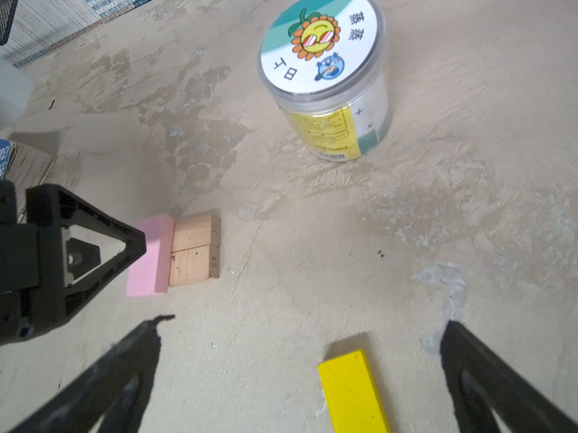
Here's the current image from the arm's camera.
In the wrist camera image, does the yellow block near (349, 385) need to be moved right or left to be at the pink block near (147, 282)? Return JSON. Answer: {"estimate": "left"}
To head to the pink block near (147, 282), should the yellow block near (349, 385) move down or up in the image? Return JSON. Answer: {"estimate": "up"}
